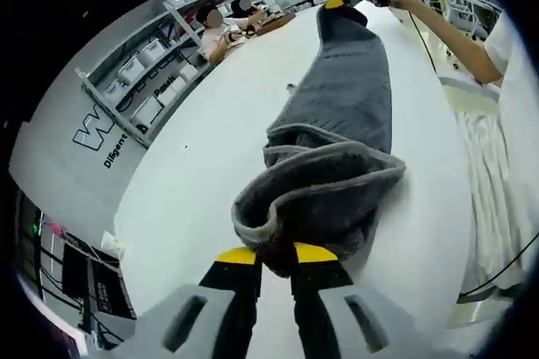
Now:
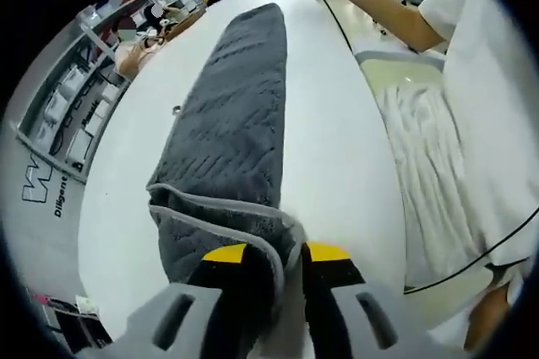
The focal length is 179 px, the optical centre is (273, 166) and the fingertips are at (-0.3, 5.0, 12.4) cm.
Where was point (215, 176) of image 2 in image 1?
[339, 133]
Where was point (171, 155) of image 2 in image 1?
[291, 115]
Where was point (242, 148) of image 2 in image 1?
[361, 118]
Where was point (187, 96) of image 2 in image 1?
[304, 77]
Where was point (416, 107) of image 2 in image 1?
[478, 127]
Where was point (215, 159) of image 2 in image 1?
[338, 122]
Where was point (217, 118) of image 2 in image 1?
[336, 96]
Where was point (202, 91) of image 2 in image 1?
[318, 76]
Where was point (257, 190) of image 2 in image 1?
[375, 146]
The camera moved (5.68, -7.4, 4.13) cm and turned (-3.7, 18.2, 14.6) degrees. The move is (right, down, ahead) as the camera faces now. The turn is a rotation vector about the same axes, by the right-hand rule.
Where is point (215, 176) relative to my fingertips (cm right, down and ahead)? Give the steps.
In image 1: (339, 133)
Lens distortion: small
Corrected for the turn = (339, 133) rotated by (3.7, -18.2, -14.6) degrees = (269, 115)
Shift in y = 115 - 176 = -61 px
Pixels from centre = 115 - 166 = -51 px
Depth = (focal length · move down - pixels from centre · move ahead) / shift = (179 · (-7.4) - (-51) · 4.13) / (-61) = (-1324.6 - (-210.63)) / (-61) = -1113.97 / (-61) = 18.3 cm
Right of the camera ≈ -6.1 cm
Down from the camera ≈ 1.1 cm
Offset = (right, down, depth) - fingertips = (-6.1, 1.1, 18.3) - (-0.3, 5.0, 12.4) = (-5.8, -3.9, 5.9) cm
Would closing now pinch that exact spot? no
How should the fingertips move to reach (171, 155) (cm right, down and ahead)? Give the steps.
In image 1: (291, 115)
Lens distortion: large, but it mostly cancels out here
Corrected for the turn = (291, 115) rotated by (3.7, -18.2, -14.6) degrees = (218, 105)
Shift in y = 105 - 155 = -50 px
Pixels from centre = 105 - 166 = -61 px
Depth = (focal length · move down - pixels from centre · move ahead) / shift = (179 · (-7.4) - (-61) · 4.13) / (-50) = (-1324.6 - (-251.93)) / (-50) = -1072.67 / (-50) = 21.5 cm
Right of the camera ≈ -13.9 cm
Down from the camera ≈ -1.5 cm
Offset = (right, down, depth) - fingertips = (-13.9, -1.5, 21.5) - (-0.3, 5.0, 12.4) = (-13.6, -6.5, 9.1) cm
Would closing now pinch that exact spot? no
